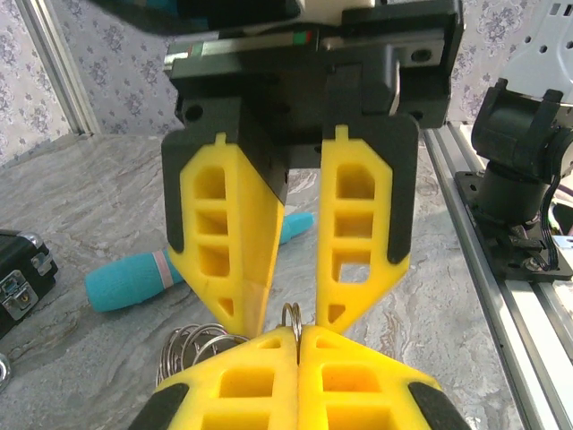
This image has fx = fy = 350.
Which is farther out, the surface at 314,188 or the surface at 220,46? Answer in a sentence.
The surface at 314,188 is further.
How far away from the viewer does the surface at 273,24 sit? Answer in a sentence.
I'd estimate 11.0 centimetres.
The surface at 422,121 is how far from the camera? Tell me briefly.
Roughly 12.7 centimetres.
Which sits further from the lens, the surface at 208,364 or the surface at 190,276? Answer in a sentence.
The surface at 190,276 is further.
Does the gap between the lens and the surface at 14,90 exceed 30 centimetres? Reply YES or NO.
YES
